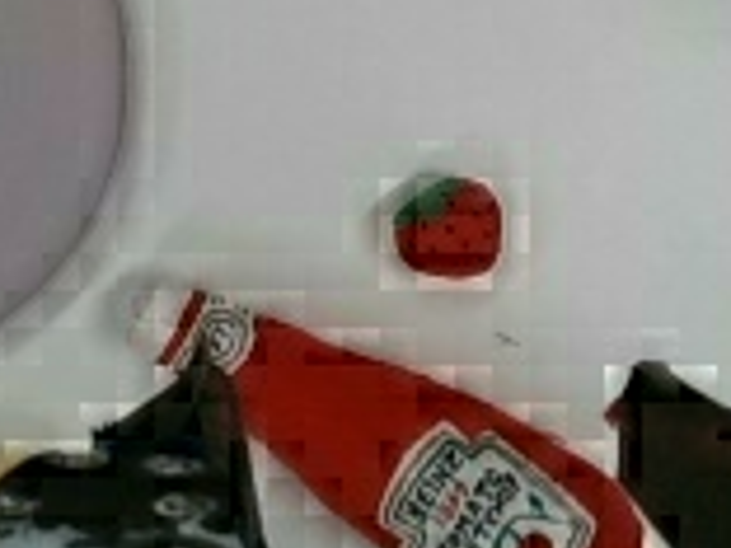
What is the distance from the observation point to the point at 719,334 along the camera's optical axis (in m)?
0.626

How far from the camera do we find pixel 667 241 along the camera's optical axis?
0.620 metres

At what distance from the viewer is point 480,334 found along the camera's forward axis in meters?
0.607

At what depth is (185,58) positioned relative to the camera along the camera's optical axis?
0.580 meters

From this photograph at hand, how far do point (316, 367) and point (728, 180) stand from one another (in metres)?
0.191

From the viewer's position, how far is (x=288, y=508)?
596 millimetres

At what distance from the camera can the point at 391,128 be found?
597 mm

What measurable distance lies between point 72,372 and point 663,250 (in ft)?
0.811

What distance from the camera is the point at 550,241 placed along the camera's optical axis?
61.1 centimetres

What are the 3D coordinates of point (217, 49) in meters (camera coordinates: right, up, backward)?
(-0.059, 0.091, -0.582)

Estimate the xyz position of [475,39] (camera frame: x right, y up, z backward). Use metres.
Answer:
(0.045, 0.096, -0.601)

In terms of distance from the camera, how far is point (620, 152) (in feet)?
2.016

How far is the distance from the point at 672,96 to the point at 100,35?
23.7 centimetres

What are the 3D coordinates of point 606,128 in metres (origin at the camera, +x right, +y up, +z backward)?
(0.098, 0.060, -0.613)

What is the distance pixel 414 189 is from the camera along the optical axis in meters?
0.599

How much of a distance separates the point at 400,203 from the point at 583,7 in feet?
0.365
